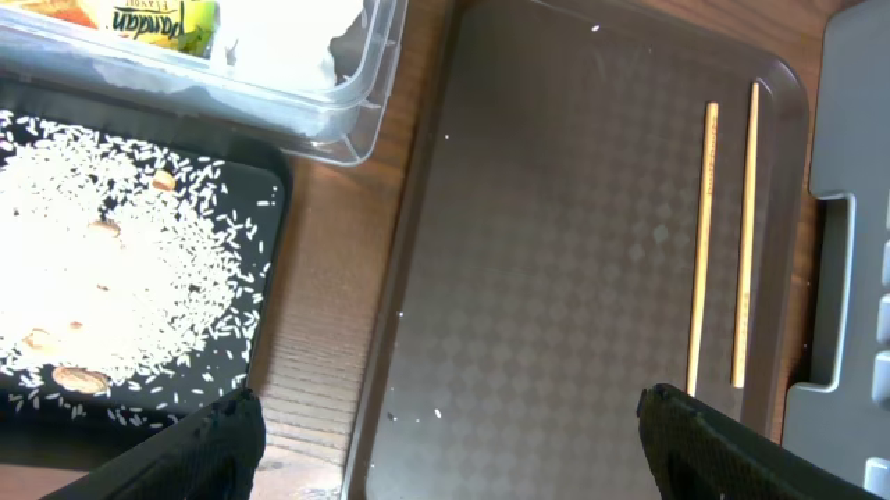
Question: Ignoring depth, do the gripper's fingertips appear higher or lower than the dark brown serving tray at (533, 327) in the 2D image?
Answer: Lower.

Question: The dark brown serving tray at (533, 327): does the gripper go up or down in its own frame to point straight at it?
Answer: Down.

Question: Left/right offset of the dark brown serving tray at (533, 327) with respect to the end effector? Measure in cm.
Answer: 5.9 cm to the right.

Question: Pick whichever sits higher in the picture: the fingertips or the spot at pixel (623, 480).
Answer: The fingertips.

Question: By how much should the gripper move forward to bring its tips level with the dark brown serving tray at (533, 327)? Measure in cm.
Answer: Approx. 19.0 cm.

